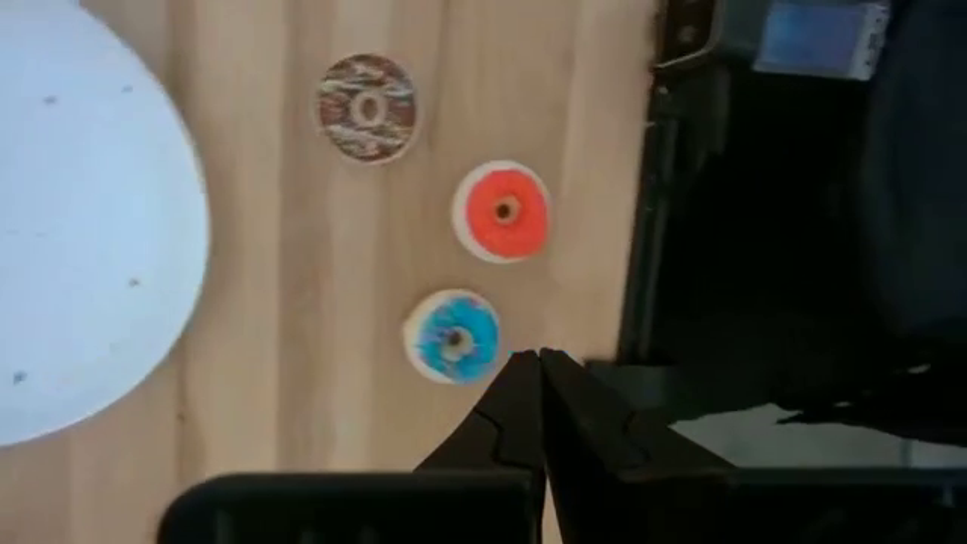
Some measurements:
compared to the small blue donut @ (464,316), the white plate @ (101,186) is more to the left in this shot.
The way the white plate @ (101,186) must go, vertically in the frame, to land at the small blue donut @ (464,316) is down.
